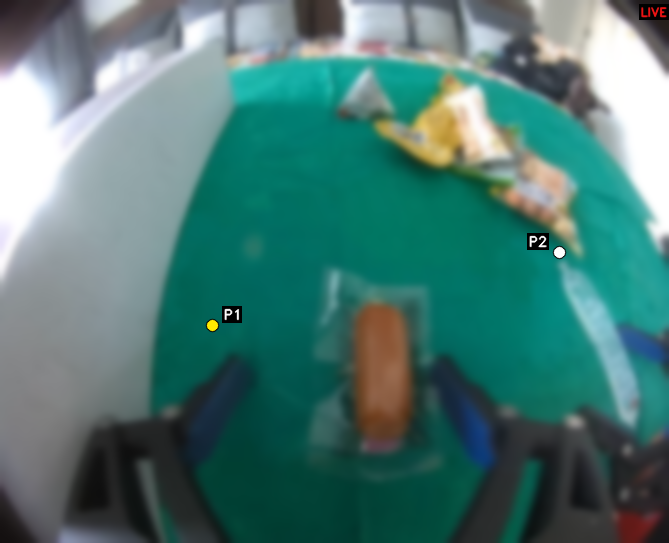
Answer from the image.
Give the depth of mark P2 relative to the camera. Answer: 15.0 centimeters
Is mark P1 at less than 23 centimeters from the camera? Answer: Yes
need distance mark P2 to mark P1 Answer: 25.0 centimeters
